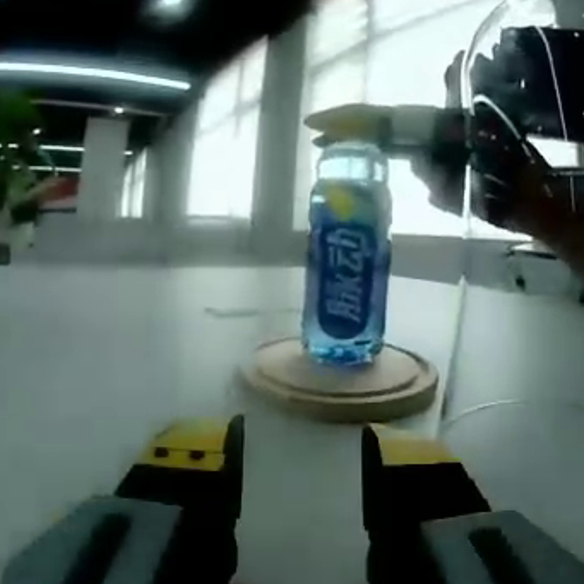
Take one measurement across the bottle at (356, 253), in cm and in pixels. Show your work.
Actual span ≈ 6.6 cm
Edges: (308, 251), (389, 255)
Span in the image = √((389 - 308)² + (255 - 251)²) = 81 px
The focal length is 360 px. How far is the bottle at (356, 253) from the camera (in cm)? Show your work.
Depth = focal length · actual span / span in the image = 360 · 6.6 / 81 = 29.3 cm
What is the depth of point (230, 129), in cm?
307.6
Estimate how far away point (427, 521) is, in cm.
6.2
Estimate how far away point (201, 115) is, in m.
3.578
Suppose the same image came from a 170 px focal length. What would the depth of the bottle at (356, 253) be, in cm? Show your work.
Depth = focal length · actual span / span in the image = 170 · 6.6 / 81 = 13.9 cm
